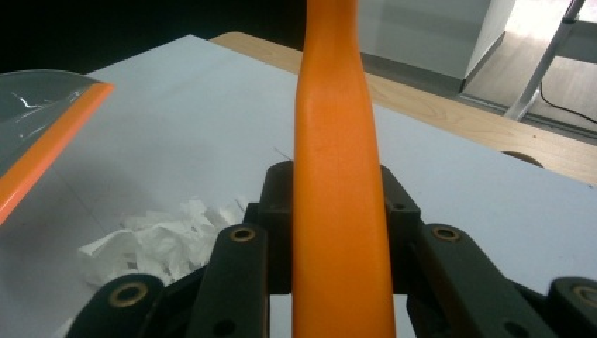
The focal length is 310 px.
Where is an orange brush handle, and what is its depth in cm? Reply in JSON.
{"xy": [342, 306], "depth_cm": 6.5}
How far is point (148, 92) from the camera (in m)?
0.411
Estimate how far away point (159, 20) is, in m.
0.564
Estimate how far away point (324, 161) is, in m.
0.082
